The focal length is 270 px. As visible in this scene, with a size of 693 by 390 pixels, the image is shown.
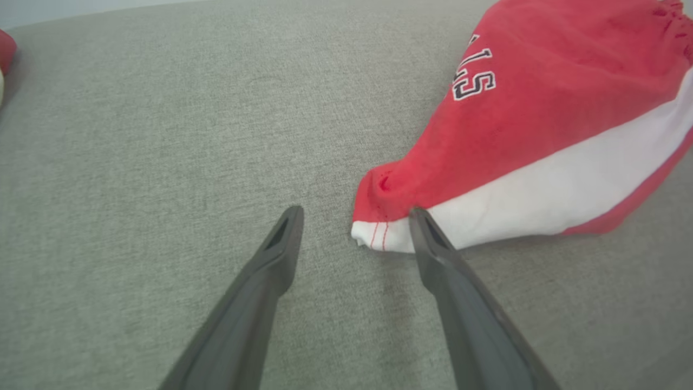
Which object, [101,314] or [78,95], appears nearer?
[101,314]

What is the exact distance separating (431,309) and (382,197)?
0.052 metres

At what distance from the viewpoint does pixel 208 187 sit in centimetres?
12.9

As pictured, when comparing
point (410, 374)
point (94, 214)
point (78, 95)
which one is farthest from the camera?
point (78, 95)

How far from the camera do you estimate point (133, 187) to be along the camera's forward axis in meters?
0.127

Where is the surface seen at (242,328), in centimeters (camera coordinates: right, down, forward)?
(-2.5, 2.9, 6.2)

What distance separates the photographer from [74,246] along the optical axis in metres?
0.110

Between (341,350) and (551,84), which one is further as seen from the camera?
(551,84)

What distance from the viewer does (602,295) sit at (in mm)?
120

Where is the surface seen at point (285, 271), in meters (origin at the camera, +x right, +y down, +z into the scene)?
(-0.020, 0.021, 0.084)

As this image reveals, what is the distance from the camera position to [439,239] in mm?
88

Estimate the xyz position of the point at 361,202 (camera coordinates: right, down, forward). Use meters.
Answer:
(0.007, -0.002, 0.122)

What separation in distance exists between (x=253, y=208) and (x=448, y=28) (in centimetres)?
25.7

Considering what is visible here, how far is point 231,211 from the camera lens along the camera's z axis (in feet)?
0.406

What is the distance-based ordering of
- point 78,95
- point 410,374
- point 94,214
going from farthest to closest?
point 78,95
point 94,214
point 410,374

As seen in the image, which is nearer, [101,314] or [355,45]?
[101,314]

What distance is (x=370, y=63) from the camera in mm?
195

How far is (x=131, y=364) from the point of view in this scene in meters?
0.092

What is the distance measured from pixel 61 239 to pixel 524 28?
10.32 inches

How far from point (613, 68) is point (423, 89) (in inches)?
4.29

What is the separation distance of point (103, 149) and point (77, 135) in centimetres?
2.4

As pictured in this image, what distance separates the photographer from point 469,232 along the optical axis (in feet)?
0.370

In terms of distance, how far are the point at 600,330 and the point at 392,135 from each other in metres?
0.138
